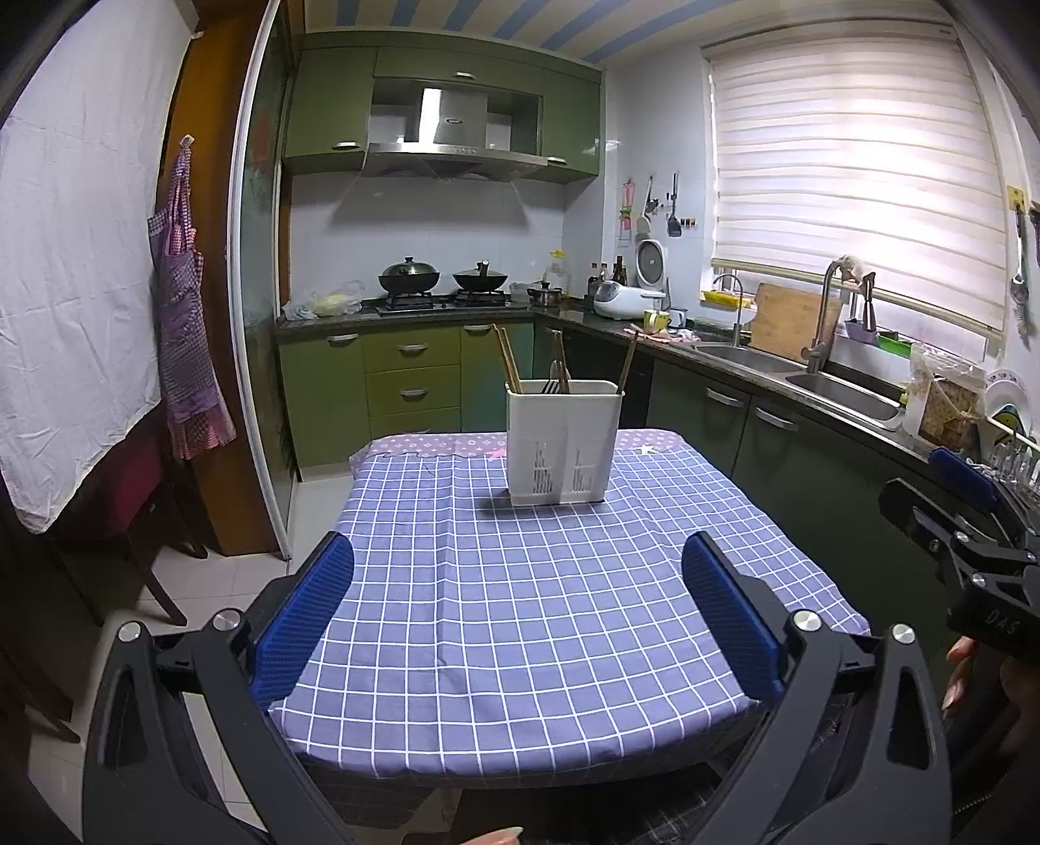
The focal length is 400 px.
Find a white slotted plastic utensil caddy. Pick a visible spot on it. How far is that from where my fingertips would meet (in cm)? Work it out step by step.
Where the fingertips would meet: at (515, 530), depth: about 13.1 cm
White slotted plastic utensil caddy: at (558, 438), depth: about 49.4 cm
Forward = object depth - fingertip depth = 49.4 - 13.1 = 36.3 cm
Right of the fingertips: about 5.2 cm
Down from the fingertips: about -2.0 cm
Total distance = sqrt(forward^2 + right^2 + down^2) = sqrt(36.3^2 + 5.2^2 + (-2.0)^2) = 36.7 cm
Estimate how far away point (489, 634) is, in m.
0.330
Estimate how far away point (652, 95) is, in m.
1.544
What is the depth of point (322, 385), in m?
1.702
